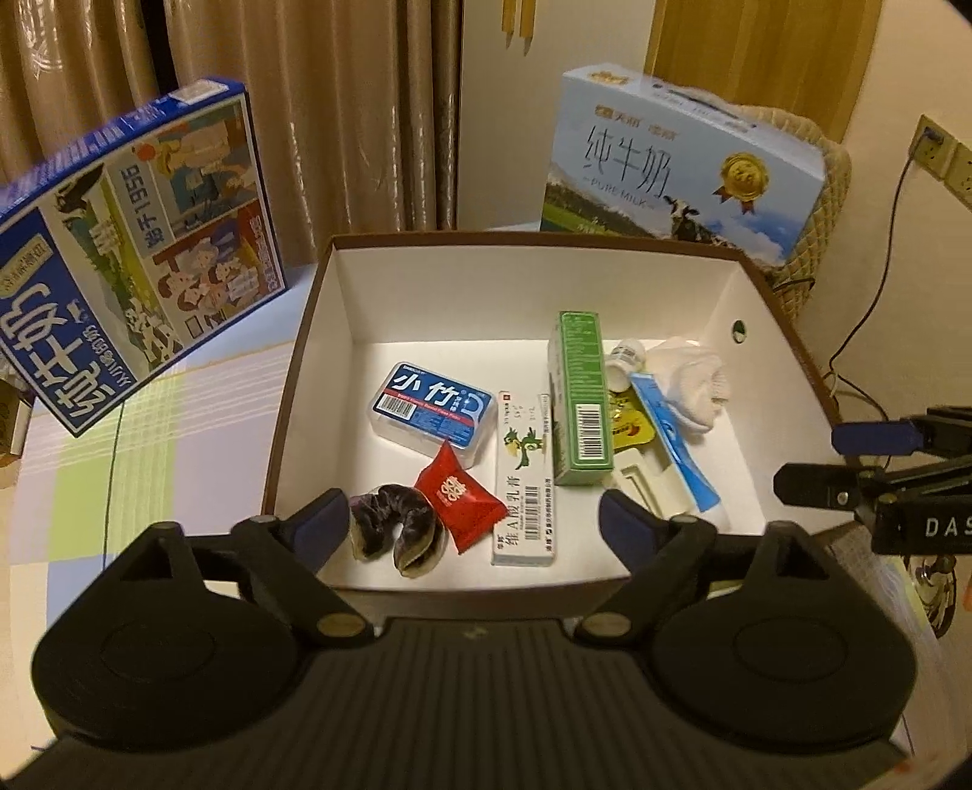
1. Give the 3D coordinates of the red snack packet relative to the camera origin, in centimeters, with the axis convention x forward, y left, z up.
27.8, 0.5, -7.7
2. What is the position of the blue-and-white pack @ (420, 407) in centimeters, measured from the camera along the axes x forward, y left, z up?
32.0, 3.9, -1.5
